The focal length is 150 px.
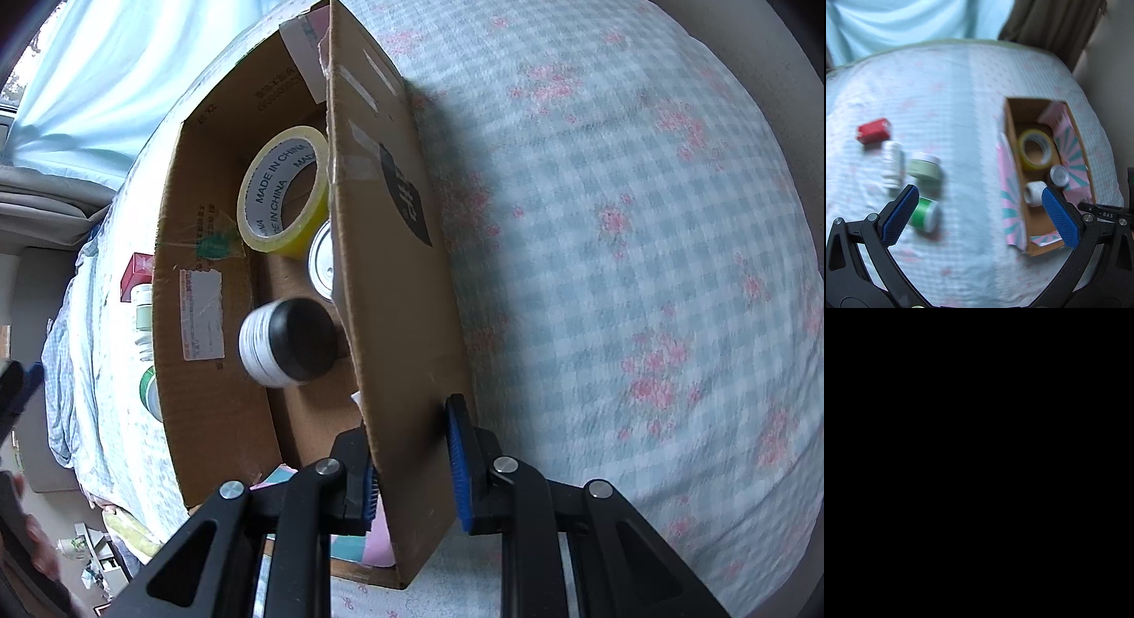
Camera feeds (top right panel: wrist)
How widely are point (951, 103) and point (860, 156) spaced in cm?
32.1

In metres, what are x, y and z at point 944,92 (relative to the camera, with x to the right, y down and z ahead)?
(-0.111, -0.192, 0.417)

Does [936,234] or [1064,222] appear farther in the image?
[936,234]

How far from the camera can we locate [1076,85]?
517mm

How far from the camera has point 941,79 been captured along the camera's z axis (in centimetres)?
43.7

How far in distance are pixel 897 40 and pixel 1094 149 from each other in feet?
3.960

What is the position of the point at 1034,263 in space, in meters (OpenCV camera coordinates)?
(0.134, 0.276, 0.268)

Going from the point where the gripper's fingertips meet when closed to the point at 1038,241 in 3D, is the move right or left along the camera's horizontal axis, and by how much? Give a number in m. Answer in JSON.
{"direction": "right", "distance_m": 0.118}

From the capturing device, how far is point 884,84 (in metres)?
0.412

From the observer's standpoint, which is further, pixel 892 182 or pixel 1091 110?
pixel 1091 110

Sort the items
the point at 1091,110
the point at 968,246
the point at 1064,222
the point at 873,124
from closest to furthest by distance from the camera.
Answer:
the point at 1064,222
the point at 968,246
the point at 873,124
the point at 1091,110

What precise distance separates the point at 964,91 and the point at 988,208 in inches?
13.65

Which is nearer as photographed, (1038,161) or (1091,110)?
(1038,161)

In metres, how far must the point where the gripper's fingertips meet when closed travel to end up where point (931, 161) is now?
0.182

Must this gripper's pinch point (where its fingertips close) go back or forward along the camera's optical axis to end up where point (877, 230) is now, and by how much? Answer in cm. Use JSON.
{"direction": "back", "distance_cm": 7.4}

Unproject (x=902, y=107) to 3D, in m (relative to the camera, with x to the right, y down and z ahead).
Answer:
(-0.240, -0.139, 0.385)

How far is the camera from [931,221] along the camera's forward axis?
249mm

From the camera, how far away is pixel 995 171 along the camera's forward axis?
1.153ft

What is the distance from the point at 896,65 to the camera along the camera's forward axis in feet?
1.480

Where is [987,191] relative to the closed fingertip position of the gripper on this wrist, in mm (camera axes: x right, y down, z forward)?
(16, 60, 201)

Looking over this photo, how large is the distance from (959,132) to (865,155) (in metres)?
0.289

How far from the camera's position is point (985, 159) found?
1.180 feet

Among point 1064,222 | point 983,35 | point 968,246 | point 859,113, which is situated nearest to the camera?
point 1064,222

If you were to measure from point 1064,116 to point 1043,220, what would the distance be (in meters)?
0.272

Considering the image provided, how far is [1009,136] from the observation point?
274 mm

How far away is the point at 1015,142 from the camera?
10.40 inches

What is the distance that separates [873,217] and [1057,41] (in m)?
1.004
